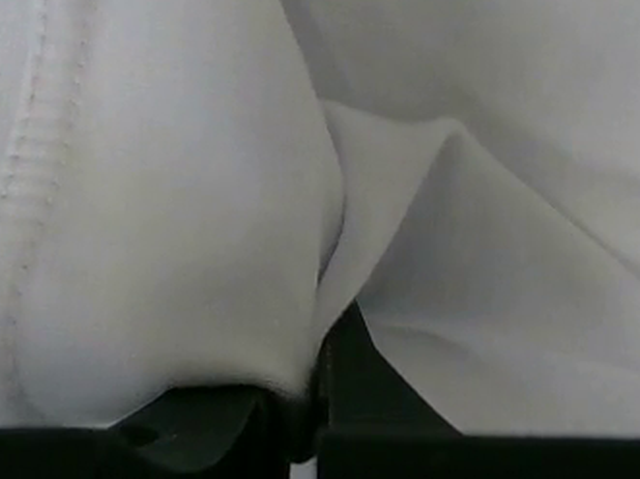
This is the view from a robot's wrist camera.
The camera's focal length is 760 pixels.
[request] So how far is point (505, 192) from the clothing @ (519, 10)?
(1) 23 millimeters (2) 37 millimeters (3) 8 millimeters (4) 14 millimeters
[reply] 2
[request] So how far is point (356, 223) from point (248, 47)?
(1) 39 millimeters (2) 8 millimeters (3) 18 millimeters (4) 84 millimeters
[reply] 1
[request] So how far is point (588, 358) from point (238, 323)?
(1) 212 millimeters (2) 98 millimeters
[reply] 2
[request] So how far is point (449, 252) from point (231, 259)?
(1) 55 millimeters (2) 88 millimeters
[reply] 1
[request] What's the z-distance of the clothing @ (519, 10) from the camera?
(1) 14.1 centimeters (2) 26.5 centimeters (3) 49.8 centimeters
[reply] 1
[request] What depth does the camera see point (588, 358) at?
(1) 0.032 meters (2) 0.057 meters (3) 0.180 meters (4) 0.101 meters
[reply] 3
